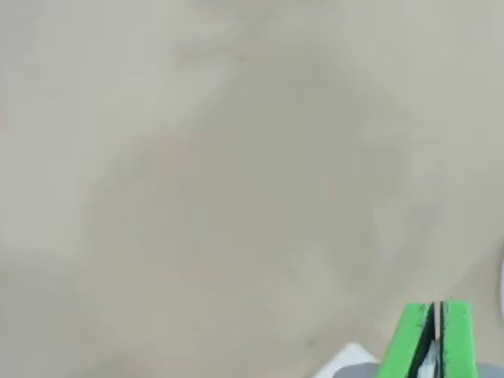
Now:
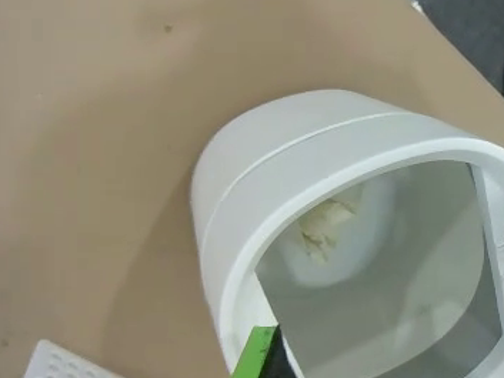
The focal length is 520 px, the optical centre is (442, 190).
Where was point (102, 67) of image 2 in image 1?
[473, 147]
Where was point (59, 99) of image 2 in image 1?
[437, 161]
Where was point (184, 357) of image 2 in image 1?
hidden
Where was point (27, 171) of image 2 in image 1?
[395, 209]
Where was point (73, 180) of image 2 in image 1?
[428, 222]
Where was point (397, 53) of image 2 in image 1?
out of view
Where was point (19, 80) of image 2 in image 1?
[409, 139]
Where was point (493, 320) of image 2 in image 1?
out of view
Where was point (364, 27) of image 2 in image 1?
out of view
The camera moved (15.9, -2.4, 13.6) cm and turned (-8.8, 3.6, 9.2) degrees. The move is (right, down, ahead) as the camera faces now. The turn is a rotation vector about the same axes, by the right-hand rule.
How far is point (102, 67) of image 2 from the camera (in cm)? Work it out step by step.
Same point in image 1: (473, 147)
Lens distortion: too large to triangulate
Depth ~ 21.5 cm
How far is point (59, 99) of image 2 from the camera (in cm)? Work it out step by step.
Same point in image 1: (437, 161)
Lens distortion: too large to triangulate
Depth ~ 20.7 cm
